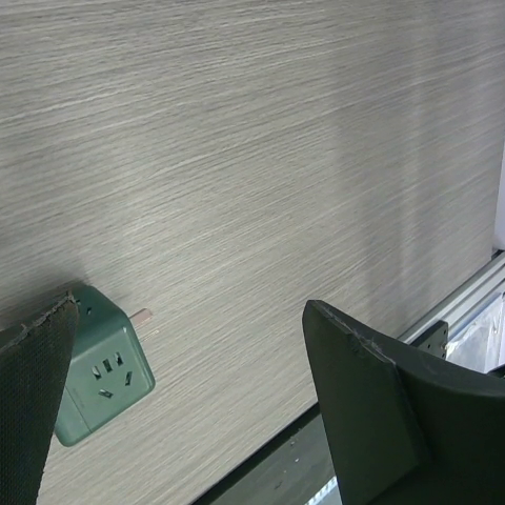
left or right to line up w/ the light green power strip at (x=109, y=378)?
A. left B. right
A
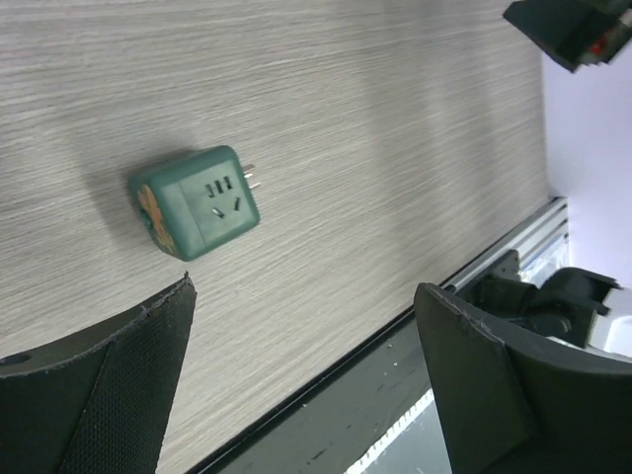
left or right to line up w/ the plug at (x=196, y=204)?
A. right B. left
B
